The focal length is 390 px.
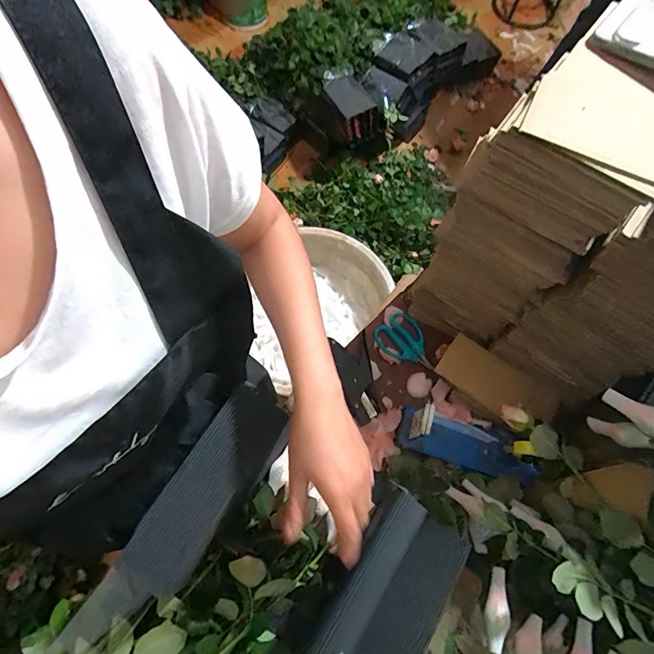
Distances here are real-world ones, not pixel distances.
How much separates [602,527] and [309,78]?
68.28 inches

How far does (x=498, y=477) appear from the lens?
0.58 meters

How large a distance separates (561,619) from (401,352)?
1.332ft

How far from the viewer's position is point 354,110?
154.8cm

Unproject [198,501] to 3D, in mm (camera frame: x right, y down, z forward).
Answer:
(-137, 186, 417)

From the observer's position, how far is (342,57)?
165.6cm

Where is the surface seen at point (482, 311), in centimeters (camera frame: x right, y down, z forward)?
(23.2, -2.2, 58.3)

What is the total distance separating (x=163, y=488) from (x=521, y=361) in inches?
20.48

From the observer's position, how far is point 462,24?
208.5 centimetres

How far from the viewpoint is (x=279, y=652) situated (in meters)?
0.48

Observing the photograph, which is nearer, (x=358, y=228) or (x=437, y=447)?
(x=437, y=447)

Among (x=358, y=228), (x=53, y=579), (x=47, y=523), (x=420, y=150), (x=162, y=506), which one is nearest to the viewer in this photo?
(x=47, y=523)

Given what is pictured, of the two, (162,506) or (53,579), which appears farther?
(53,579)

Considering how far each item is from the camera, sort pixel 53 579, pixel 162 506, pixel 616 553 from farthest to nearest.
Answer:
pixel 53 579 → pixel 616 553 → pixel 162 506

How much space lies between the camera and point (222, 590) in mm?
458

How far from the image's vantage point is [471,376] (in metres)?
0.68

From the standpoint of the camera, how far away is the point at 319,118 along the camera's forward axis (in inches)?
70.14

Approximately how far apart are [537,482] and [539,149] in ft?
1.41

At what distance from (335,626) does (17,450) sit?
14.44 inches

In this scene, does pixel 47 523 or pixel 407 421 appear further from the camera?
pixel 407 421

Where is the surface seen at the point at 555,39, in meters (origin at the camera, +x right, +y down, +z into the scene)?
(1.175, -1.478, 2.019)

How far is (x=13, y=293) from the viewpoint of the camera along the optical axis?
0.19 meters

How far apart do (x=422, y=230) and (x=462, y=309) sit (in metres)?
1.06
